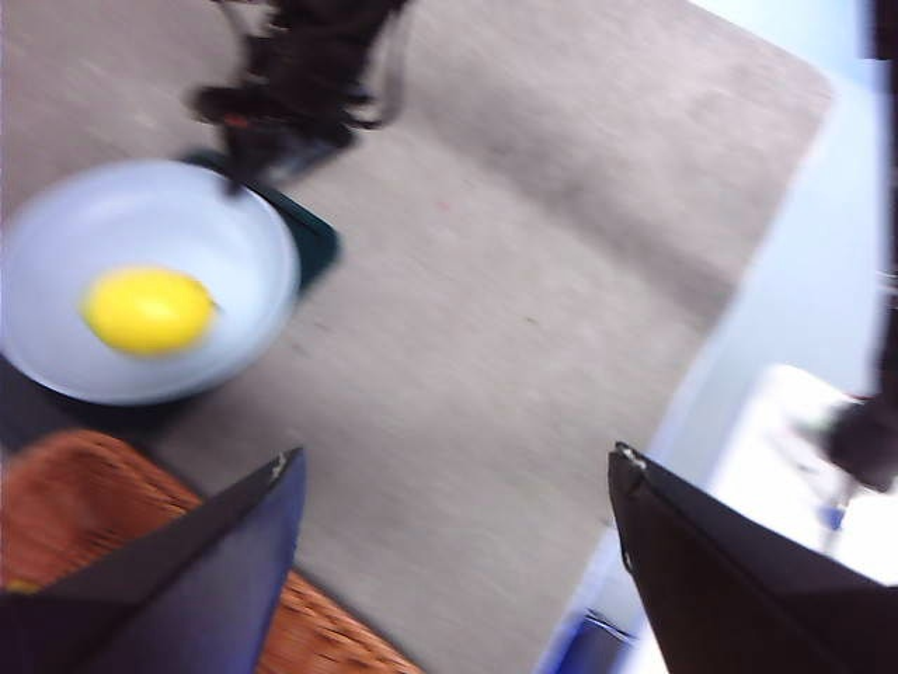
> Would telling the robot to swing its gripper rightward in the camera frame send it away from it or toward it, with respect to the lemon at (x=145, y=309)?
Away from it
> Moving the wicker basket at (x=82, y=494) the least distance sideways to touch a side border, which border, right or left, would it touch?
Left
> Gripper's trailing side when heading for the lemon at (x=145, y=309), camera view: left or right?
Right
